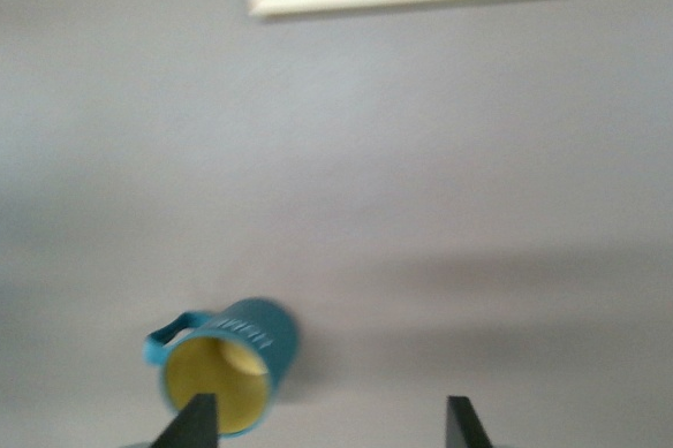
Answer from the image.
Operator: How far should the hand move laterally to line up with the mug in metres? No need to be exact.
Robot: left by 0.12
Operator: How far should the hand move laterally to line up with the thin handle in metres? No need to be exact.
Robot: left by 0.14
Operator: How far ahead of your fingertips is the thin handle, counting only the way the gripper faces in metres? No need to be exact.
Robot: 0.24
